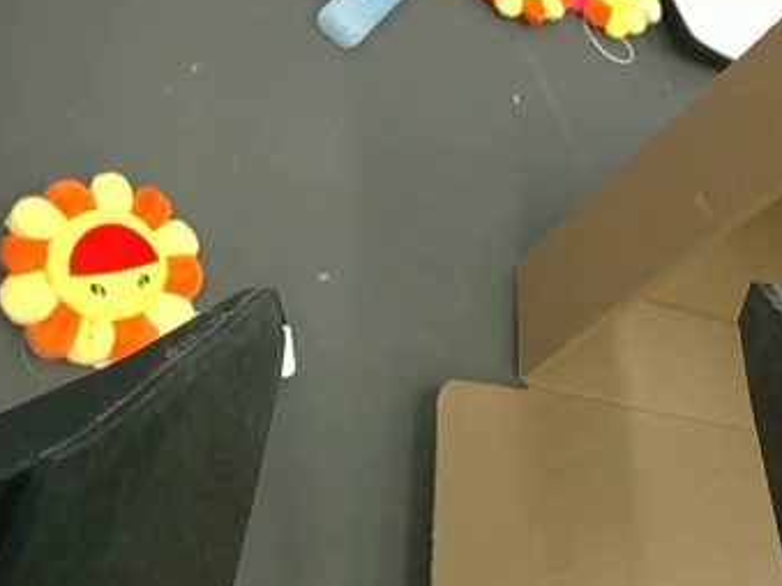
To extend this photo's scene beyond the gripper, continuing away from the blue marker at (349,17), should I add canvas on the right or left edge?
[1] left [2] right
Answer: 2
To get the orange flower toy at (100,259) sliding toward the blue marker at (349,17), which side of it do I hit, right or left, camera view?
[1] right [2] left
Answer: 2
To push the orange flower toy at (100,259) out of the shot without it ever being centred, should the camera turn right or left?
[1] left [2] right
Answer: 2
